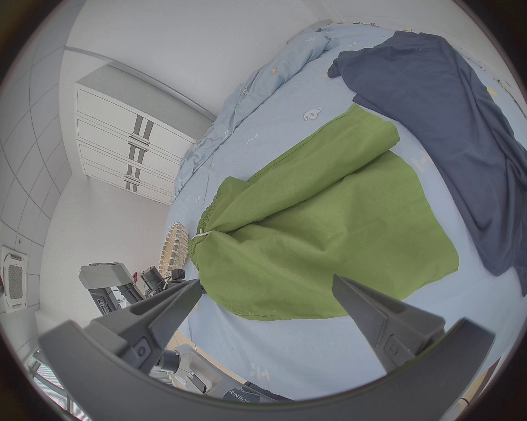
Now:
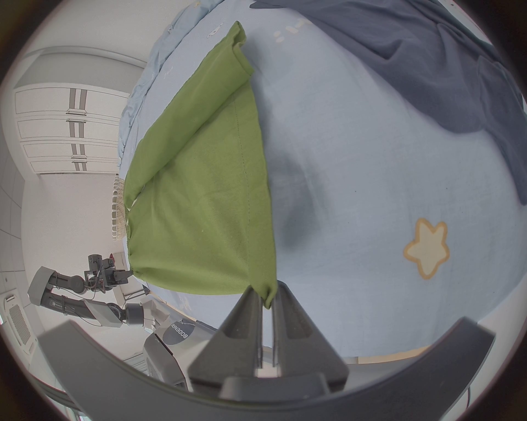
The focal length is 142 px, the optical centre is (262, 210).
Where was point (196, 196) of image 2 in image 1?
[328, 312]
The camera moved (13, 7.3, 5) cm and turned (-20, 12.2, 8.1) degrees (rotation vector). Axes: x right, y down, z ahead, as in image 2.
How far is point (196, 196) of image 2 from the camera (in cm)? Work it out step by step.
Match in image 1: (328, 312)
Lens distortion: too large to triangulate
Estimated depth ≈ 14.4 cm
